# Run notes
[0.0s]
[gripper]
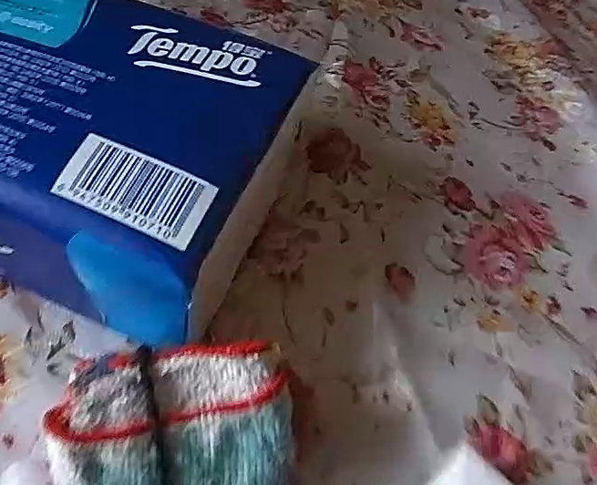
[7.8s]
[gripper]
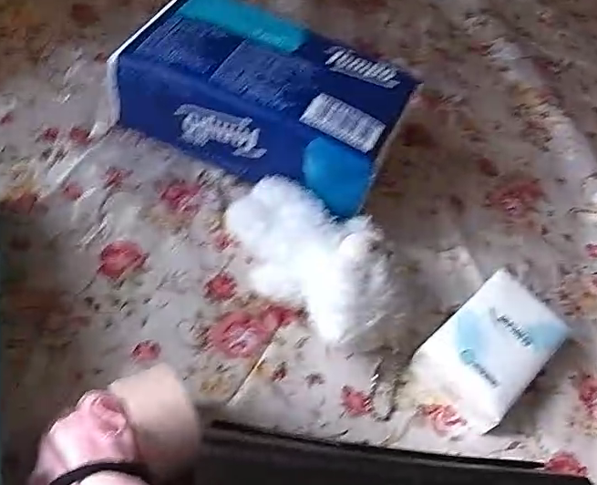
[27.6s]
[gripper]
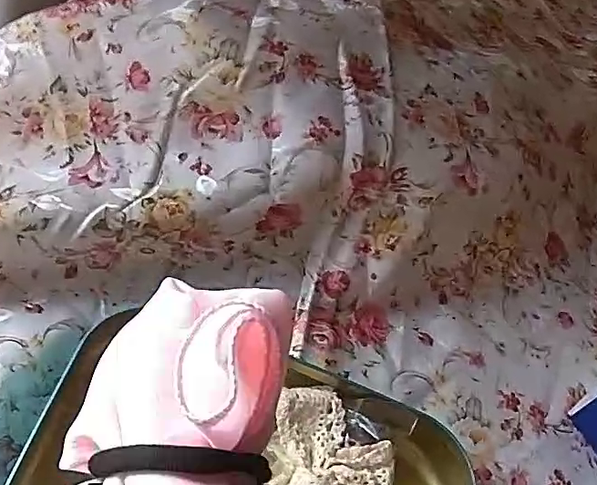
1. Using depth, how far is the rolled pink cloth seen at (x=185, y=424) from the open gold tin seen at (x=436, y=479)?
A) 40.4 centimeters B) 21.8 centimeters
B) 21.8 centimeters
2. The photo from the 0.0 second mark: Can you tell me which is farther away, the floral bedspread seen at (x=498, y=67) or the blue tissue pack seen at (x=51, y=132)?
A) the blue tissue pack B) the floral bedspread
B) the floral bedspread
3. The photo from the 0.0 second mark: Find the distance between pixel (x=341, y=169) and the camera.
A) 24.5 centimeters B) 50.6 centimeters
A) 24.5 centimeters
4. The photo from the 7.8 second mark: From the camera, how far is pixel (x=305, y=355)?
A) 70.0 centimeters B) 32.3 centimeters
B) 32.3 centimeters
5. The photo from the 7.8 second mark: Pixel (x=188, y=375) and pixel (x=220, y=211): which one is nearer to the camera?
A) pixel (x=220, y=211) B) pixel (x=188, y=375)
B) pixel (x=188, y=375)
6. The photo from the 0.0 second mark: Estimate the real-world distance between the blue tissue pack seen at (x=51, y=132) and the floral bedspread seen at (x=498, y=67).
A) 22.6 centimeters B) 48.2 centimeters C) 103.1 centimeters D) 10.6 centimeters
A) 22.6 centimeters
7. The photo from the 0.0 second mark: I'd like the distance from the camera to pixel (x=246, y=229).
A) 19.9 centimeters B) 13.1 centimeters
A) 19.9 centimeters
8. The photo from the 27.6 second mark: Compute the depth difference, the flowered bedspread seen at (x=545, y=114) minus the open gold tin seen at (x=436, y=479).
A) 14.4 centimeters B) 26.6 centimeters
A) 14.4 centimeters
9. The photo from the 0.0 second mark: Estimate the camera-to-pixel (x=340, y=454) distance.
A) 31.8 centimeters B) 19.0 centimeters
B) 19.0 centimeters
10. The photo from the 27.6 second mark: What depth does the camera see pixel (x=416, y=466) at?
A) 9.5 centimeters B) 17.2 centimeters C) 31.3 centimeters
C) 31.3 centimeters
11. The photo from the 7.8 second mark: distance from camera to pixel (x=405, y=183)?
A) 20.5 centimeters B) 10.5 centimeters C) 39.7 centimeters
C) 39.7 centimeters
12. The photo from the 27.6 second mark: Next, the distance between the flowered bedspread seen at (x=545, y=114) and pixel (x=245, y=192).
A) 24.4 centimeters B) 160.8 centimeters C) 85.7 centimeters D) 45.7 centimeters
A) 24.4 centimeters
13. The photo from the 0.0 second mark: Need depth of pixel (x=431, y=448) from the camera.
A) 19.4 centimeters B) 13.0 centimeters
A) 19.4 centimeters
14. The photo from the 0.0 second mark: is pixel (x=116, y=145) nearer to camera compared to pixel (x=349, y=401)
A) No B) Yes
B) Yes
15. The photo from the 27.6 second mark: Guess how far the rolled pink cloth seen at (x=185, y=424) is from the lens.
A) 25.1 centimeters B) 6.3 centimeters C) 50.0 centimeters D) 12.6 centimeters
D) 12.6 centimeters
